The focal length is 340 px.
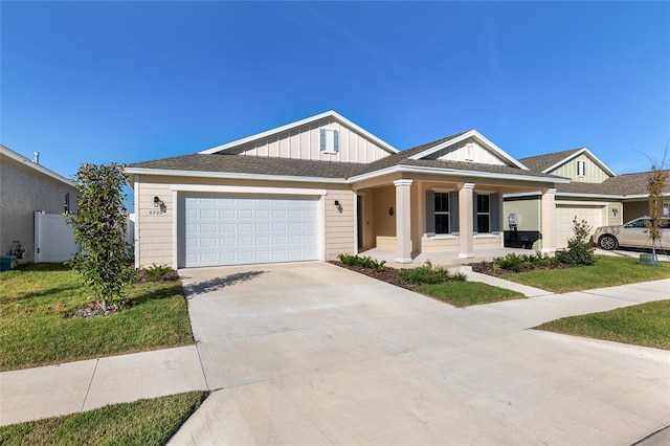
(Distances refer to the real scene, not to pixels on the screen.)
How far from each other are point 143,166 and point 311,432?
33.0 feet

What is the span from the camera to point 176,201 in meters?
10.7

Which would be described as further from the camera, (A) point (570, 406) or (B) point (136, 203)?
(B) point (136, 203)

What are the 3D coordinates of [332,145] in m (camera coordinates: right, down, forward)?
(-0.12, -3.51, 15.15)

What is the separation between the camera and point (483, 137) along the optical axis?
13375mm

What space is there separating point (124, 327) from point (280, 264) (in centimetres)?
695

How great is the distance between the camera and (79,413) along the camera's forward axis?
9.59 ft

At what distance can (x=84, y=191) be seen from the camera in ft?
19.2

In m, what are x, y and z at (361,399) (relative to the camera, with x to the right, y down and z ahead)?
(0.25, 1.68, 3.21)

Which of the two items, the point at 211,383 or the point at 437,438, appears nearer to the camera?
the point at 437,438

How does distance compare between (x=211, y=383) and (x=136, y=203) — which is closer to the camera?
(x=211, y=383)

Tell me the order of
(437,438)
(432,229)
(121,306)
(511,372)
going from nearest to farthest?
1. (437,438)
2. (511,372)
3. (121,306)
4. (432,229)

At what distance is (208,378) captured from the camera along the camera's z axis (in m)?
3.64

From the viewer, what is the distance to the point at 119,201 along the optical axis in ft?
20.3

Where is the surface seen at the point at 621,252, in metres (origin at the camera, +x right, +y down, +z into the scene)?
(13.69, 1.43, 16.09)

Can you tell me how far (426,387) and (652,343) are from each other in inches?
152

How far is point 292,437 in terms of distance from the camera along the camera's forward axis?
263cm

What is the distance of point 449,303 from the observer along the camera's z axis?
709cm

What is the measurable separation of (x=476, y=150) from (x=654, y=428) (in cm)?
1210

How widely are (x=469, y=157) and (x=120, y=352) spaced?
12.9 m

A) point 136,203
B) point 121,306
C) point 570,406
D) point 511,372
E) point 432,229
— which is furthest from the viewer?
point 432,229

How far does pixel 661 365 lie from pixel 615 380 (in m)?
1.01

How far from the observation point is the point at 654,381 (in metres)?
3.66
